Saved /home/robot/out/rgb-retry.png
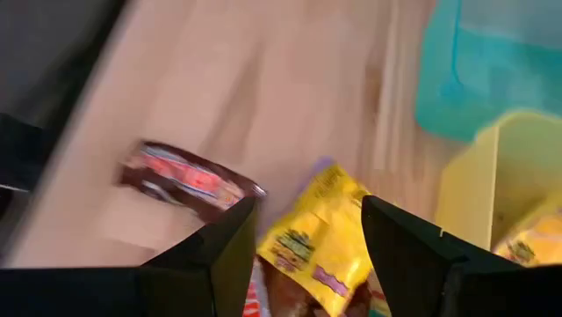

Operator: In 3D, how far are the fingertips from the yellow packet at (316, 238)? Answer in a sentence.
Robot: The yellow packet at (316, 238) lies roughly 5.9 cm from the fingertips.
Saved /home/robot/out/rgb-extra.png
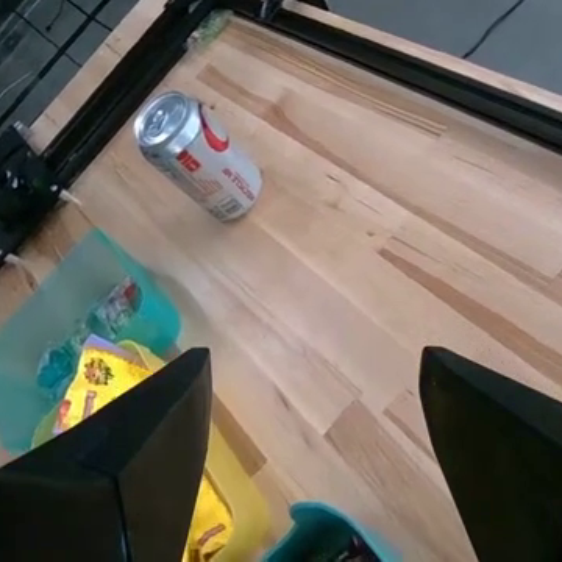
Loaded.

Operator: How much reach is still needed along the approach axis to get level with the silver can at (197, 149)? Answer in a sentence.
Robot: The approach depth from the fingertips to the silver can at (197, 149) is about 32.9 cm.
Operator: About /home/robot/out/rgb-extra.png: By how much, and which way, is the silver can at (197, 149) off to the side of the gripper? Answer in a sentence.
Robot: Seen from the wrist camera, the silver can at (197, 149) is offset from the fingertips by 7.5 cm left.
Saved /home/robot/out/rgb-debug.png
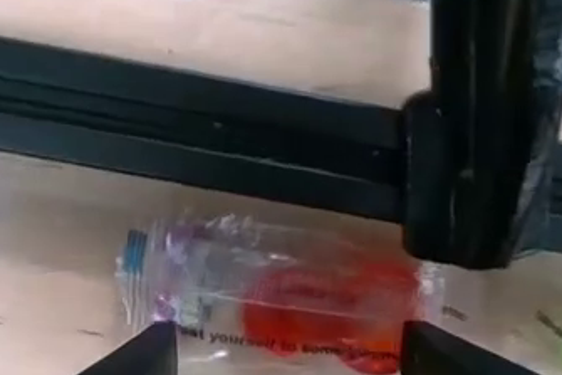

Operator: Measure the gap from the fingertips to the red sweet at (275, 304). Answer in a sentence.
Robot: The straight-line distance between the gripper tips and the red sweet at (275, 304) is 1.3 cm.
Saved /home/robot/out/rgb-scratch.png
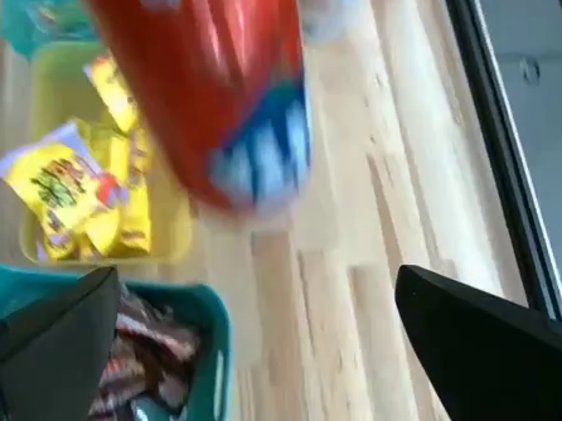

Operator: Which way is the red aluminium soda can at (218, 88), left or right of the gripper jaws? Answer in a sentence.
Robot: To reach the red aluminium soda can at (218, 88), the hand has to go left.
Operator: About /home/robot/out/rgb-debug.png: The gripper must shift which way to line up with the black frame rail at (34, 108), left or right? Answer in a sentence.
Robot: Compared with the jaws, the black frame rail at (34, 108) is off to the left.
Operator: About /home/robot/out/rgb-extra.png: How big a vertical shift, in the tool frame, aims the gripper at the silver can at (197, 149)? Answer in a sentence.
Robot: Measured in the wrist cam image, the silver can at (197, 149)'s vertical distance from the end effector's aim line is 1.2 cm up.
